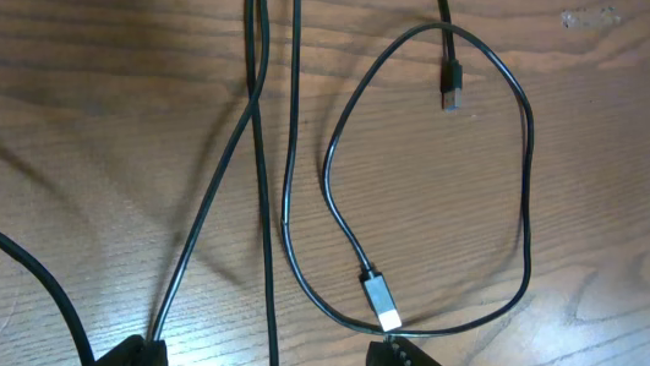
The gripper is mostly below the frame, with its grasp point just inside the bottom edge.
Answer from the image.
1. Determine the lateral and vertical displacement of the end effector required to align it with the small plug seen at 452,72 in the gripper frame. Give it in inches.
Right by 5.2 inches / up by 1.6 inches.
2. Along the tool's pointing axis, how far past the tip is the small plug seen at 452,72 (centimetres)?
23.3 centimetres.
